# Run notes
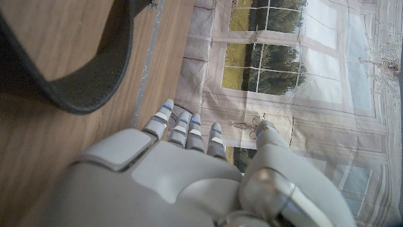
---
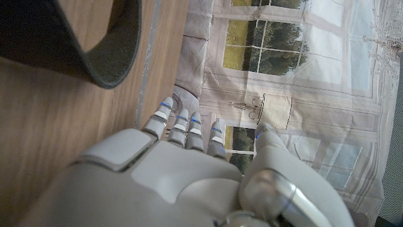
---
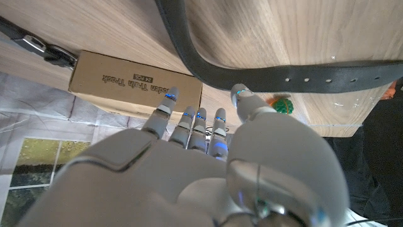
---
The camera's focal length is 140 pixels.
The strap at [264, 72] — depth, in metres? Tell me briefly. Estimated at 0.205 metres.
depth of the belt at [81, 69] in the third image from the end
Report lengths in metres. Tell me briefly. It's 0.104 metres away.
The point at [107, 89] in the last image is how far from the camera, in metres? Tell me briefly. It's 0.223 metres away.
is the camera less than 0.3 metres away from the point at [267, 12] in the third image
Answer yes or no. Yes.
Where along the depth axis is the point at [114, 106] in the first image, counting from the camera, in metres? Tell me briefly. I'd estimate 0.155 metres.
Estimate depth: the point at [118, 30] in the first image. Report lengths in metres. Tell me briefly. Estimated at 0.125 metres.
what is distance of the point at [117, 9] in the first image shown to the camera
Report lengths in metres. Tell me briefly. The camera is 0.130 metres from the point at [117, 9] in the first image shown.
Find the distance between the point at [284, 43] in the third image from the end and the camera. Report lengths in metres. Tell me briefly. I'd say 0.475 metres.
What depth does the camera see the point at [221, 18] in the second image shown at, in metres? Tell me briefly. Approximately 0.489 metres.
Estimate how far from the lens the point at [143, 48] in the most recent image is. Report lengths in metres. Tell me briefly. The depth is 0.201 metres.
